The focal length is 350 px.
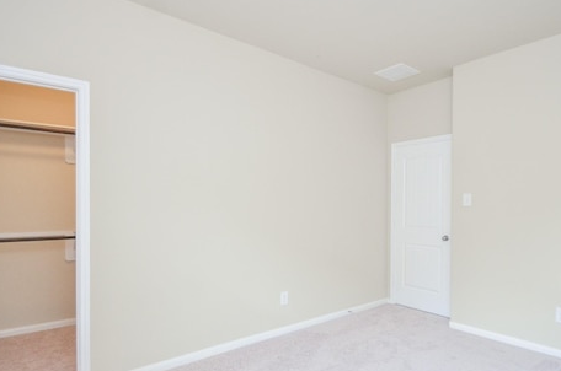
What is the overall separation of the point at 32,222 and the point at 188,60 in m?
2.39

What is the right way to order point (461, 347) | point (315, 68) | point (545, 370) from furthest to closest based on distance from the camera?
point (315, 68), point (461, 347), point (545, 370)

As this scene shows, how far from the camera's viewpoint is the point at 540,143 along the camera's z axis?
2841 mm

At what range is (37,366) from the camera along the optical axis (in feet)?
9.45

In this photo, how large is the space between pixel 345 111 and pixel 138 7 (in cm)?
228

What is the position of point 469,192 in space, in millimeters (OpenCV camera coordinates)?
(1943, 71, 3354)

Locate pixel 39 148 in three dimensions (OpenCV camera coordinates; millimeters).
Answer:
(-2425, -373, 3860)

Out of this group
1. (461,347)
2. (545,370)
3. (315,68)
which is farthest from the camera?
(315,68)

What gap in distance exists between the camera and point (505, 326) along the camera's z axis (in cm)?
300

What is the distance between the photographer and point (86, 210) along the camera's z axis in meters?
2.49

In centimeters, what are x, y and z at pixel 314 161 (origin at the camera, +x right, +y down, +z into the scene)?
(38, -26, 375)

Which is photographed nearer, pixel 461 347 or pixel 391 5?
pixel 391 5

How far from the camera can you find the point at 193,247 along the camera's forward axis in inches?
115

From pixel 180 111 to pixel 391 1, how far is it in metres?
1.79

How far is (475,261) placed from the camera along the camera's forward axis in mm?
3270

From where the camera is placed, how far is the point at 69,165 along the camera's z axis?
13.2 feet

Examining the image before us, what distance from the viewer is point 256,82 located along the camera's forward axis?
332cm

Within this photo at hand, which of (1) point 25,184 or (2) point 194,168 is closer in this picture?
(2) point 194,168

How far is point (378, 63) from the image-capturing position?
350cm

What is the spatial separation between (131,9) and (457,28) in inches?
99.0

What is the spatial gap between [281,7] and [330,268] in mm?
2618

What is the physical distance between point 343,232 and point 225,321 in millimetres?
1668

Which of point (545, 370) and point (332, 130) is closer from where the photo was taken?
point (545, 370)
